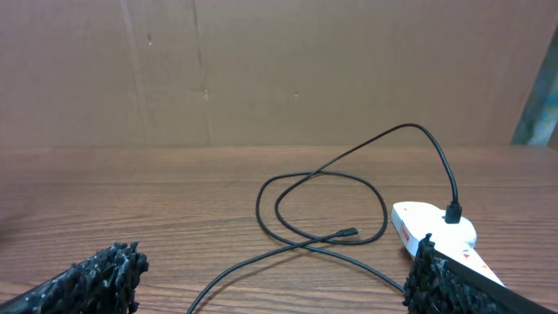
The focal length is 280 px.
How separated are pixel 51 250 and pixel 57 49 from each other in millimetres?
434

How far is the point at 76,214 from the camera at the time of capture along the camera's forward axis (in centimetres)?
42.1

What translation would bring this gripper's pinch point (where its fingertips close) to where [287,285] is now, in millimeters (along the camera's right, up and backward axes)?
(12, -103, -205)

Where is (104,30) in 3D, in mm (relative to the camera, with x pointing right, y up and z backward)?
(-341, 248, -555)

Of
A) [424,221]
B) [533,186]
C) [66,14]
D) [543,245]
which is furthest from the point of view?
[66,14]

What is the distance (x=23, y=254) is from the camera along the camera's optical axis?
1.146ft

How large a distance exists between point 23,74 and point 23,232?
399mm

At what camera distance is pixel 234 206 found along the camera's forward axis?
43.2 cm

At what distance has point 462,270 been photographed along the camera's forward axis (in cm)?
7.2

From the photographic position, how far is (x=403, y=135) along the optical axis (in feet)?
2.023

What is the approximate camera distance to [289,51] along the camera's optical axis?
0.556 metres

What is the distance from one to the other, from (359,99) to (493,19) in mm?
272

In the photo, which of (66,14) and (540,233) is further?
(66,14)

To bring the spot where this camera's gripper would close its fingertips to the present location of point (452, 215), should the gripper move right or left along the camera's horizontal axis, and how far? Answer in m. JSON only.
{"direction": "right", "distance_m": 0.180}

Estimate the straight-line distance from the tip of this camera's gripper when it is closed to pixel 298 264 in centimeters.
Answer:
24.9

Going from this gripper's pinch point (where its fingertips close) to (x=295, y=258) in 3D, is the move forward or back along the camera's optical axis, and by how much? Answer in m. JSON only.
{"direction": "forward", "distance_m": 0.239}

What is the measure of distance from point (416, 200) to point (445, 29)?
0.336 meters

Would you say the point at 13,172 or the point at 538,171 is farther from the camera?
the point at 13,172

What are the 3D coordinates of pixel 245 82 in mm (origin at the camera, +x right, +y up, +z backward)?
(-64, 151, -585)

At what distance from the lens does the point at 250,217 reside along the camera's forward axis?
0.405 metres

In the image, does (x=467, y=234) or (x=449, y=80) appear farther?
(x=449, y=80)

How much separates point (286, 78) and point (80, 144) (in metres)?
0.504

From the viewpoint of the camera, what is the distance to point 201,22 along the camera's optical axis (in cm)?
54.2

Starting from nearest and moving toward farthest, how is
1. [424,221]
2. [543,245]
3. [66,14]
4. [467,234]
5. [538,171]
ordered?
[467,234], [424,221], [543,245], [538,171], [66,14]

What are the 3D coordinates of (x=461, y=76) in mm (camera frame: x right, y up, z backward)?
(370, 158, -560)

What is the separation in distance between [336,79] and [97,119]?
0.533 metres

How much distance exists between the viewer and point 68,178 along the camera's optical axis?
523mm
